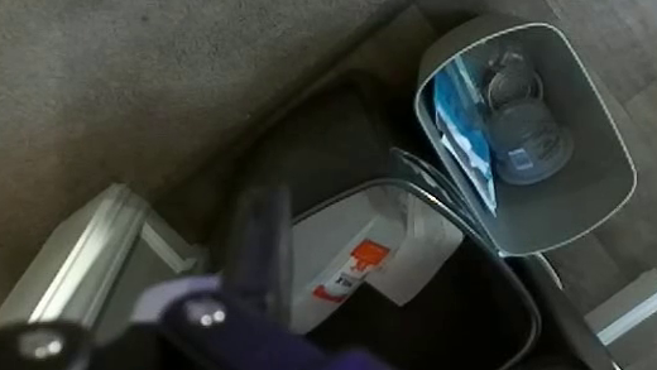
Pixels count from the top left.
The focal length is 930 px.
Am I right that the surface at (214, 58) is closer to the camera than the surface at (369, 350), or not? no
Quick one: depth of the surface at (76, 67), in centimeters? 137 cm
depth of the surface at (454, 258)
Measure in centimeters. 111 cm
Is the surface at (452, 316) less than 80 cm away from where the picture was taken? no
i need the depth for the surface at (367, 196)
Measure in centimeters. 118 cm
At what distance from the camera does the surface at (377, 216) appear, in centimeters? 117 cm
